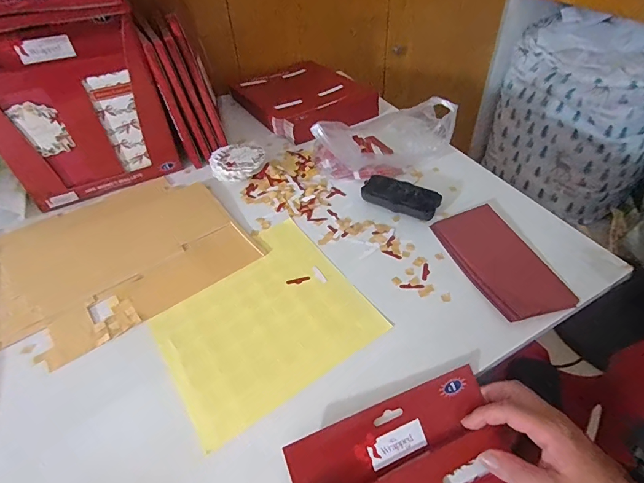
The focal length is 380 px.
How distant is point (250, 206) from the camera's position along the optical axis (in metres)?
0.576

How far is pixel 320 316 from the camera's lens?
43.9 cm

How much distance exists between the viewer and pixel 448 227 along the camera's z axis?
520 mm

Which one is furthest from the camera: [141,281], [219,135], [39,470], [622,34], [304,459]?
[622,34]

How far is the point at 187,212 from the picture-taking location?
0.557 m

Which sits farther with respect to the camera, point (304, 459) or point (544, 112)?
point (544, 112)

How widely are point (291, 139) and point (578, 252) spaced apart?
488 millimetres

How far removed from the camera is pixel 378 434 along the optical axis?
1.130 feet

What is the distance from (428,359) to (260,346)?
177 millimetres

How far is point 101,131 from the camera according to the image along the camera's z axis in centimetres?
55.0

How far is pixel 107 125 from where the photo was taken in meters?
0.548

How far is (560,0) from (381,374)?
1.288 metres

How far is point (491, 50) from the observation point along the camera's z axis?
124.5cm

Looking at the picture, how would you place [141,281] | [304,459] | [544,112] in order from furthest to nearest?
[544,112] → [141,281] → [304,459]

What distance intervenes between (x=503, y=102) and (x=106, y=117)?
1.249 metres

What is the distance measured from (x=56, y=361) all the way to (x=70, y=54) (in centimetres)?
36.1

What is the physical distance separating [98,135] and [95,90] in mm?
62

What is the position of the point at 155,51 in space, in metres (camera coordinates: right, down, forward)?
(-0.217, -0.249, 0.521)

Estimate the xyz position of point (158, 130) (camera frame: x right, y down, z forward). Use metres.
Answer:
(-0.241, -0.164, 0.588)

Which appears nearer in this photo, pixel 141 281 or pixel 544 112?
pixel 141 281

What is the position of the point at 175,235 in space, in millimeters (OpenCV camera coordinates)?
(-194, -8, 526)

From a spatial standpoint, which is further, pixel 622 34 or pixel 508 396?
pixel 622 34

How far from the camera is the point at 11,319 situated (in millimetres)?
446
